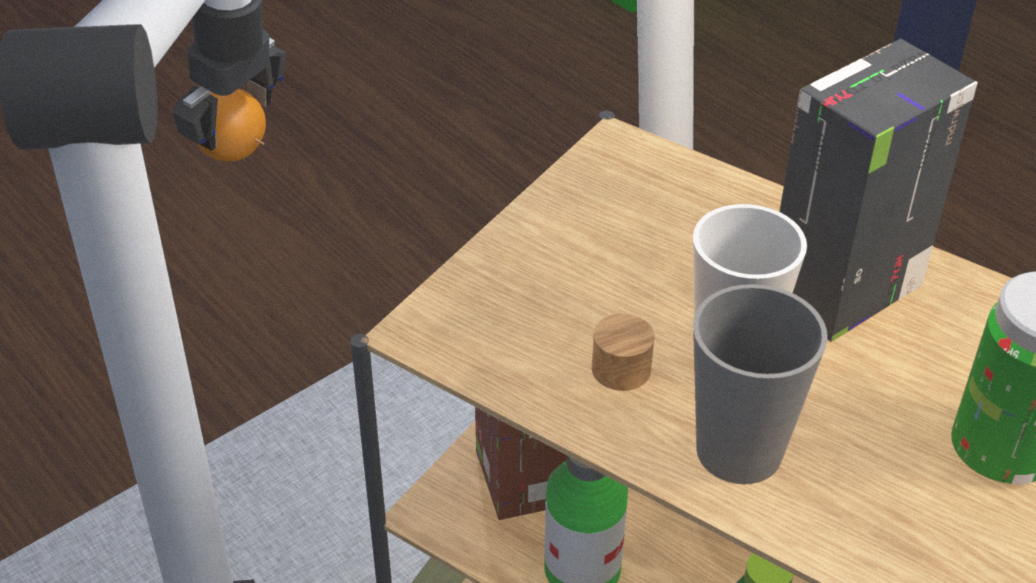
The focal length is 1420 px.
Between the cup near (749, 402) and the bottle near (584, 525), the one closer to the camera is the cup.
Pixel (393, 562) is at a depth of 1279 mm.
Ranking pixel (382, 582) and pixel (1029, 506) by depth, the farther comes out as pixel (382, 582).
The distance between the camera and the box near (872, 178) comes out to 845 mm.
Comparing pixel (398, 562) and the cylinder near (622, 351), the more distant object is pixel (398, 562).
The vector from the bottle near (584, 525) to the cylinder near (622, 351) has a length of 143 mm.
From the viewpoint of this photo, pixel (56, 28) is 752 mm away.
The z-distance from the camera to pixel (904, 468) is 858 mm.
